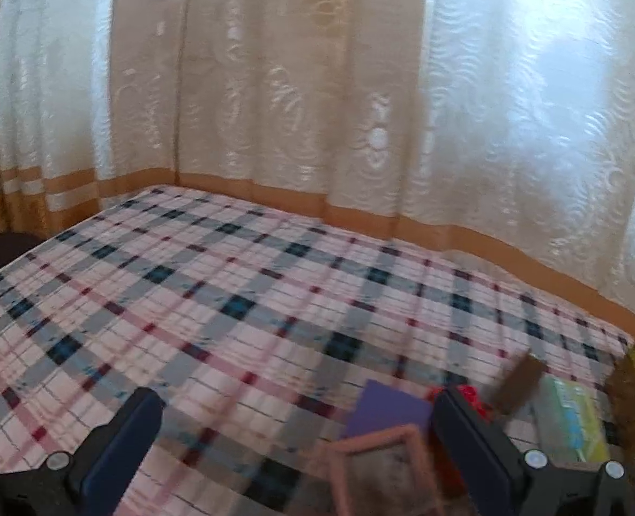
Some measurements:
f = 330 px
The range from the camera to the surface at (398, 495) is 4.1 inches.
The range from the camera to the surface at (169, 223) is 13.6 inches.
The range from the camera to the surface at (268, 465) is 5.3 inches.
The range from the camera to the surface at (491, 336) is 9.8 inches.
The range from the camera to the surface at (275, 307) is 9.6 inches.
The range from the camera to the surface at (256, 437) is 5.8 inches.
